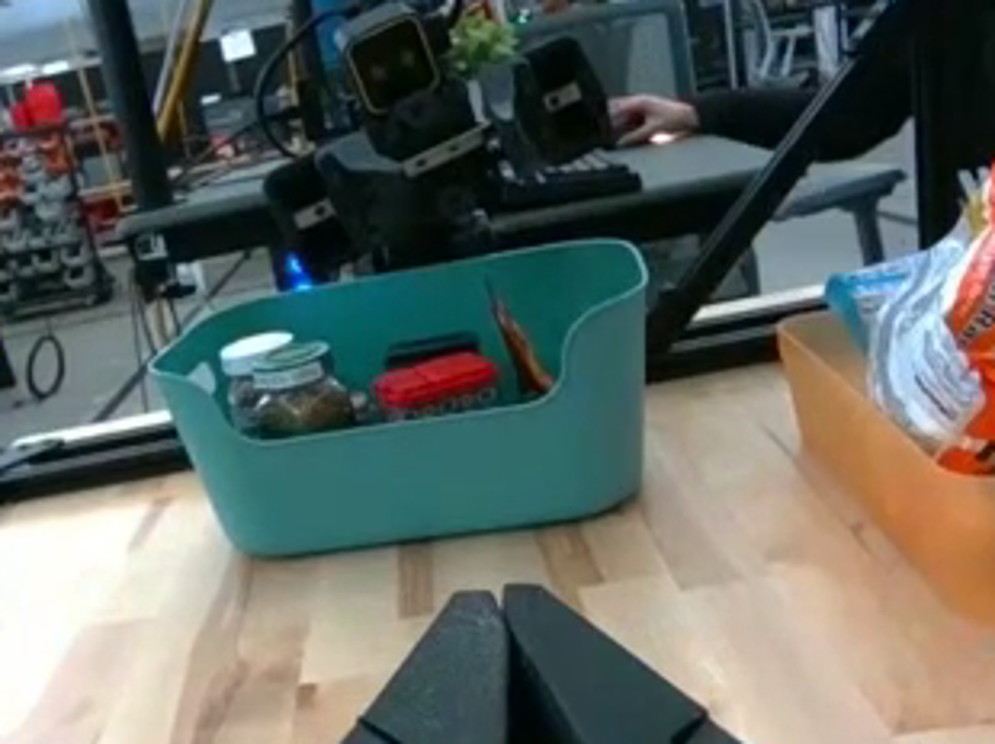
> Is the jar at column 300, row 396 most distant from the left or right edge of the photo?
right
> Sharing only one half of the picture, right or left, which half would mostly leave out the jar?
right
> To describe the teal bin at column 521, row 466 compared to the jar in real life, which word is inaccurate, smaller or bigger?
smaller
